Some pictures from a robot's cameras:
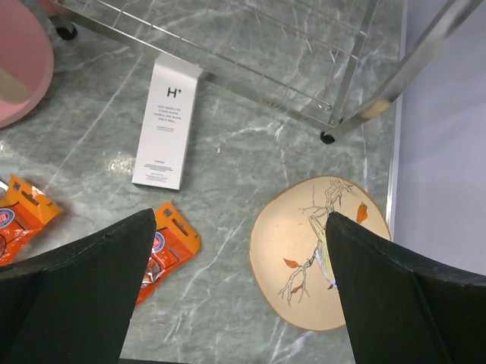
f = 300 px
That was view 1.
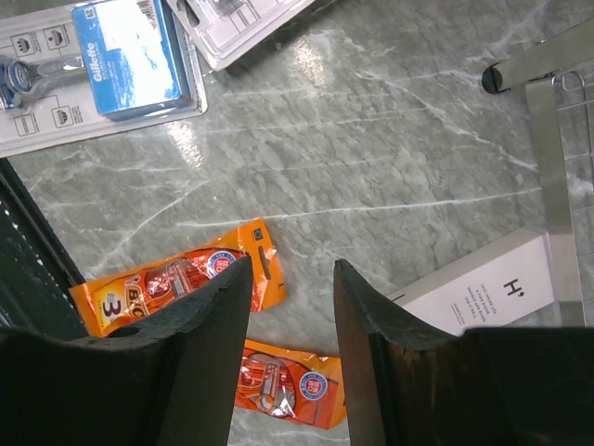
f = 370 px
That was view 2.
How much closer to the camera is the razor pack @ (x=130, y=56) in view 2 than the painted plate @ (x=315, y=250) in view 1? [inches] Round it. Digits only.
5

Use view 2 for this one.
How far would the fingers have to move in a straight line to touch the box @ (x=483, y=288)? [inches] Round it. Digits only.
8

